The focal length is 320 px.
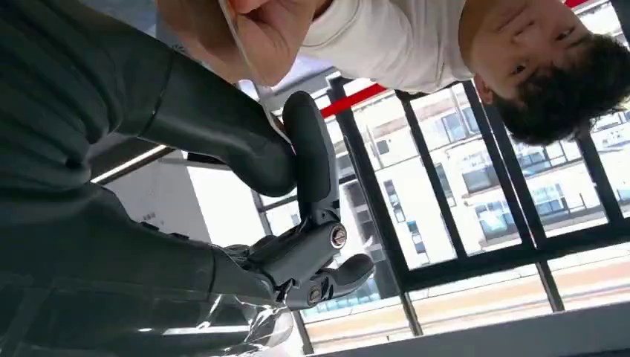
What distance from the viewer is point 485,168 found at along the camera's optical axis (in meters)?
3.032

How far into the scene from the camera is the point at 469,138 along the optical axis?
3.081 metres

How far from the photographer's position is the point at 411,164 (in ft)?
10.808

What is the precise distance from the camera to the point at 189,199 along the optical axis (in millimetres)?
2912

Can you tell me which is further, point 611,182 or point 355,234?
point 355,234

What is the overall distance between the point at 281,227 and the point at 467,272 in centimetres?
207.2

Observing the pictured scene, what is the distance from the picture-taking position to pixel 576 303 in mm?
2939

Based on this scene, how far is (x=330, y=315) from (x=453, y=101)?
2.774m

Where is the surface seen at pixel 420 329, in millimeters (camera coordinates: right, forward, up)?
(1158, 3511, -1638)

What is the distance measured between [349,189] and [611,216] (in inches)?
92.28

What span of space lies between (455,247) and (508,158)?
959 millimetres

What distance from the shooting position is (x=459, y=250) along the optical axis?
122.12 inches

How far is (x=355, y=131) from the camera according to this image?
3.398 metres

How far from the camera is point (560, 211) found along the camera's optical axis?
2829 millimetres

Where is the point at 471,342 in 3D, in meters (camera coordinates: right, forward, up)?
(1.281, 2.616, -1.328)
